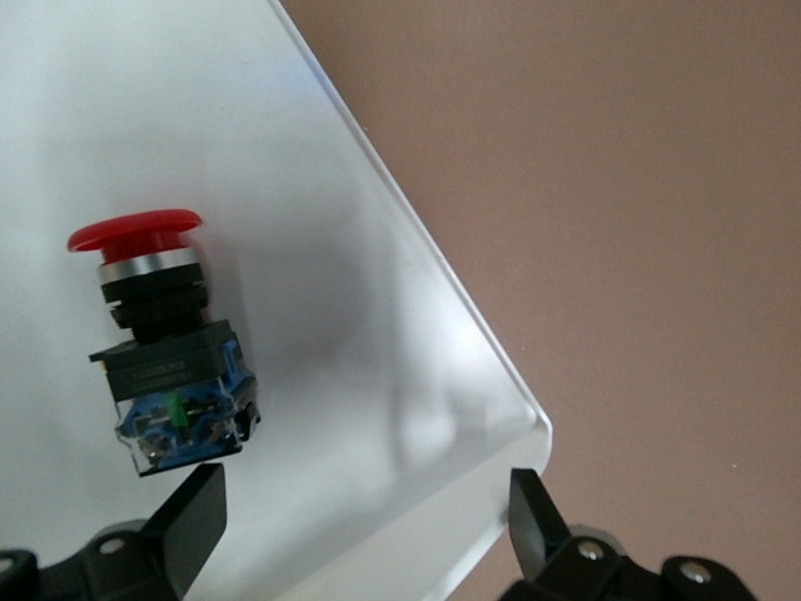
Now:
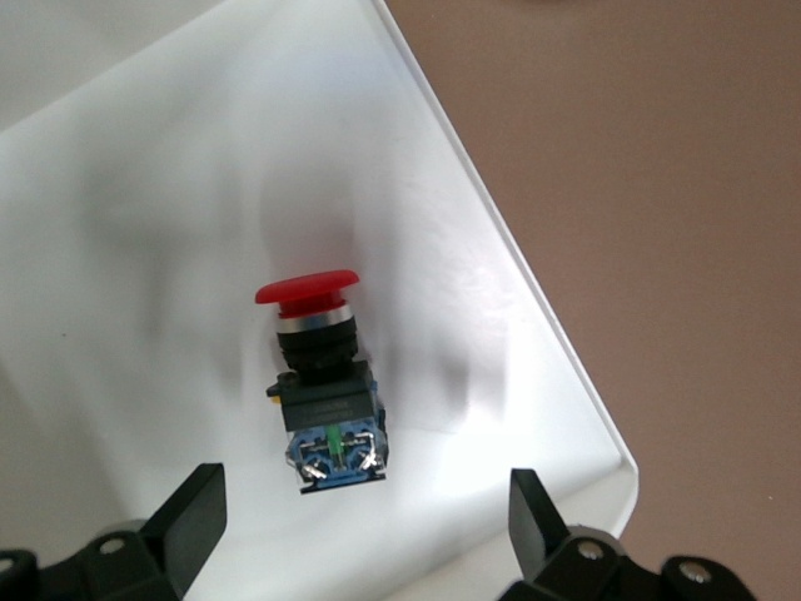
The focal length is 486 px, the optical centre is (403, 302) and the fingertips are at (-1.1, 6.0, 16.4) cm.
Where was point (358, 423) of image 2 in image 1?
[201, 387]
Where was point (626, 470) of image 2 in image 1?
[540, 428]
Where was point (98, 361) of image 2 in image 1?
out of view
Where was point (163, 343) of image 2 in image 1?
out of view
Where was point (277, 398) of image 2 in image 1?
[101, 363]
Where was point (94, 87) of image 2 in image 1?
out of view
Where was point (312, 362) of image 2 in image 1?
[137, 316]
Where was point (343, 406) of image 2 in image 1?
[179, 367]
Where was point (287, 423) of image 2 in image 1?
[114, 392]
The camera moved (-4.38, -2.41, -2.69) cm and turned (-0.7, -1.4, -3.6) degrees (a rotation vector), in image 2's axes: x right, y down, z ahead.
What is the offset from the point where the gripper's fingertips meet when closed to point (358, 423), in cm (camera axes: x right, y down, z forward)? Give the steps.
Match in image 1: (201, 387)
Lens distortion: small
Corrected for the turn = (201, 387) rotated by (0.7, 1.4, 3.6) degrees = (210, 368)
Disparity in x = 210 - 358 = -148 px
Pixels from centre = 210 - 403 = -193 px
Depth = (focal length * move right - pixels from centre * move ahead) / disparity = (486 * (-4.38) - (-193) * (-2.69)) / (-148) = (-2128.68 - 519.17) / (-148) = -2647.85 / (-148) = 17.9 cm
Right of the camera = (x - centre x) * depth / focal length = (358 - 403) * 17.9 / 486 = -1.7 cm
Down from the camera = (y - centre y) * depth / focal length = (423 - 302) * 17.9 / 486 = 4.5 cm
Offset = (right, down, depth) - fingertips = (-1.7, 4.5, 17.9) - (-1.1, 6.0, 16.4) = (-0.6, -1.5, 1.5) cm
Between the fingers? no
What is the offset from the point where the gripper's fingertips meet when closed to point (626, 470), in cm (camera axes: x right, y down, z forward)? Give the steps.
Match in image 1: (540, 428)
Lens distortion: small
Corrected for the turn = (540, 428) rotated by (0.7, 1.4, 3.6) degrees = (544, 431)
Disparity in x = 544 - 626 = -82 px
Pixels from centre = 544 - 403 = 141 px
Depth = (focal length * move right - pixels from centre * move ahead) / disparity = (486 * (-4.38) - 141 * (-2.69)) / (-82) = (-2128.68 - (-379.29)) / (-82) = -1749.39 / (-82) = 21.3 cm
Right of the camera = (x - centre x) * depth / focal length = (626 - 403) * 21.3 / 486 = 9.8 cm
Down from the camera = (y - centre y) * depth / focal length = (470 - 302) * 21.3 / 486 = 7.4 cm
Offset = (right, down, depth) - fingertips = (9.8, 7.4, 21.3) - (-1.1, 6.0, 16.4) = (10.9, 1.4, 4.9) cm
Between the fingers? no
